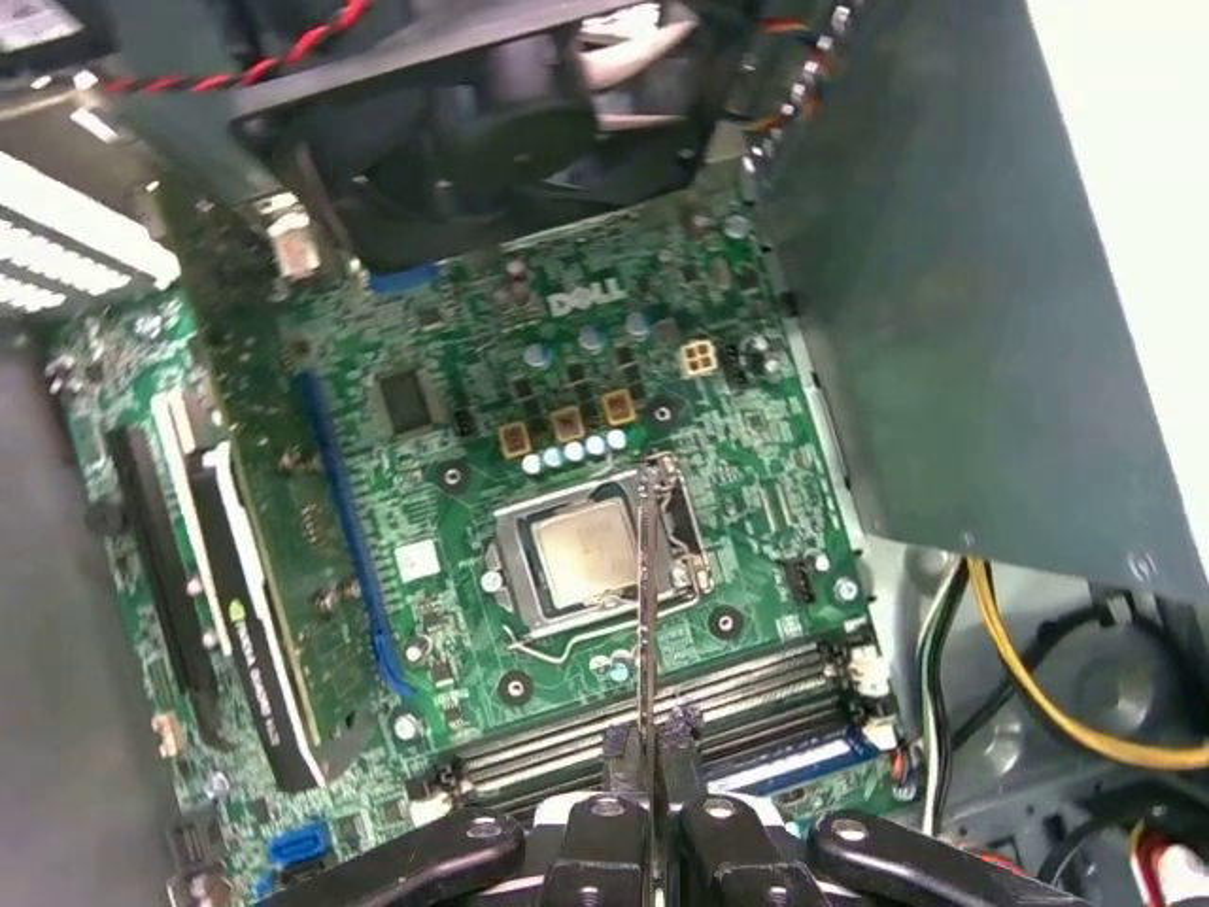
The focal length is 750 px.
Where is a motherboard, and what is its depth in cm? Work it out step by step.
Position in the image: (363, 492)
Edges: (112, 559), (825, 456)
Apparent size = √((825 − 112)² + (559 − 456)²) = 720 px
Physical size ≈ 24.6 cm
Distance = focal length × physical size ÷ apparent size = 750 × 24.6 ÷ 720 = 25.6 cm
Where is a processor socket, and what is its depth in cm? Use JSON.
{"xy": [563, 548], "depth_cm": 25.1}
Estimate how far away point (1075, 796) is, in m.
0.265
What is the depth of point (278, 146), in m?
0.127
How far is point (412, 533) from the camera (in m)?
0.255
